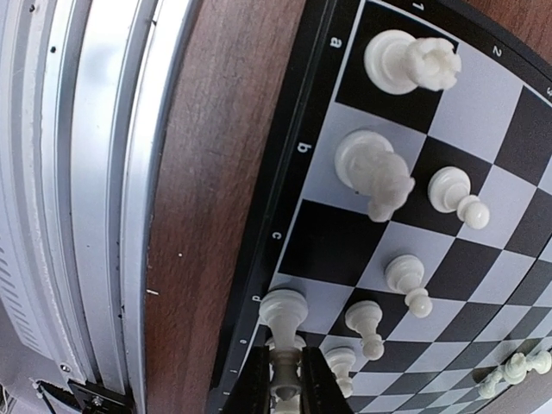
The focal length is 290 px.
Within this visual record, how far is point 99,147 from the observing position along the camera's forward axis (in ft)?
0.33

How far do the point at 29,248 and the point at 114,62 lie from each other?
11.9 cm

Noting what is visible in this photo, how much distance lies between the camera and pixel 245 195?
0.362 ft

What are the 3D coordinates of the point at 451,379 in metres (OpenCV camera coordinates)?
(0.122, 0.125, 0.159)

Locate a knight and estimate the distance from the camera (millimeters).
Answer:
(375, 168), 68 millimeters

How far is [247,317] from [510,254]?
0.12 meters

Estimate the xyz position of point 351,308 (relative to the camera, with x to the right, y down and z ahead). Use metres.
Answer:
(0.029, 0.043, 0.113)

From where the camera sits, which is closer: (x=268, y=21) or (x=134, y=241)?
(x=268, y=21)

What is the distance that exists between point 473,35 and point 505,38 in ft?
0.05

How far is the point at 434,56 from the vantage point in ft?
0.15

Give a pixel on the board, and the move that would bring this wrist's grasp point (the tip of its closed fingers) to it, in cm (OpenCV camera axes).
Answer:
[328, 246], offset (1.5, -4.0, 0.8)

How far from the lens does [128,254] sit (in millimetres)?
125

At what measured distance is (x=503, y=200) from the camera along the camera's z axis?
0.302 feet

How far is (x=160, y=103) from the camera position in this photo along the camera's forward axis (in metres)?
0.09

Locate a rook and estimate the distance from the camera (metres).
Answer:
[410,62], 0.050 metres

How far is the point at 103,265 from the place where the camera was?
0.421 feet

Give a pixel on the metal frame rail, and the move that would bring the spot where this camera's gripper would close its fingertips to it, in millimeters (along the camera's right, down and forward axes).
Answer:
[86, 172], offset (-83, -68, 12)

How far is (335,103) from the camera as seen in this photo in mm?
78

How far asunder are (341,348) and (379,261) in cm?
5.5

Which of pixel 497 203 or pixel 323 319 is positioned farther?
pixel 323 319

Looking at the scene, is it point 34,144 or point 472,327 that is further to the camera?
point 472,327
